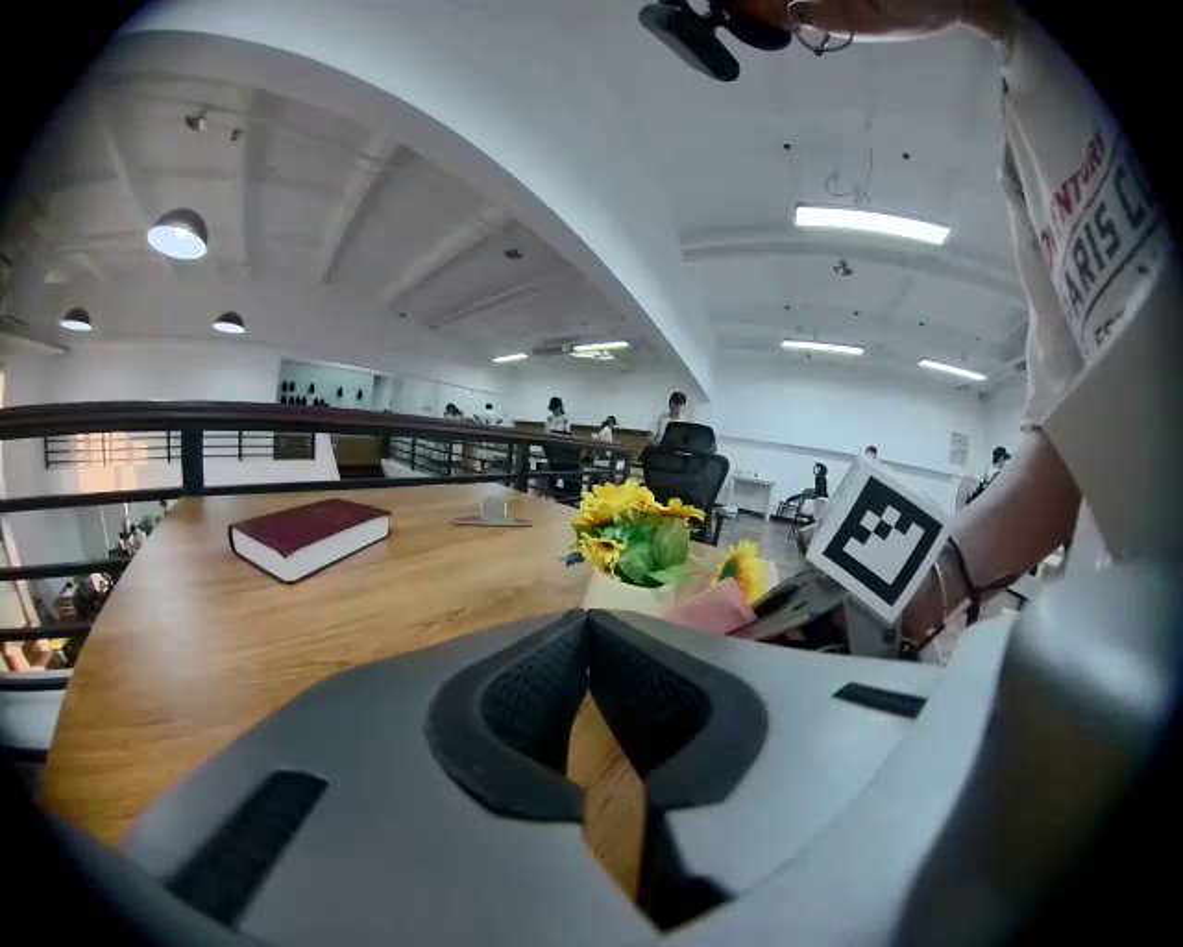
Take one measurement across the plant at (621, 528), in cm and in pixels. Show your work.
True size ~ 12.7 cm
Edges: (581, 514), (688, 552)
Size in pixels = sqrt((688 - 581)**2 + (552 - 514)**2) = 114 px
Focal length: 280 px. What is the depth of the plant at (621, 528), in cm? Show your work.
Depth = focal length * true size / size in pixels = 280 * 12.7 / 114 = 31.2 cm
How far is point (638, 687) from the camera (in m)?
0.073
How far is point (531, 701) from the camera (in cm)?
6.9
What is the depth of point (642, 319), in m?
2.179
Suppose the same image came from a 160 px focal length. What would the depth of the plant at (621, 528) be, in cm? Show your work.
Depth = focal length * true size / size in pixels = 160 * 12.7 / 114 = 17.8 cm
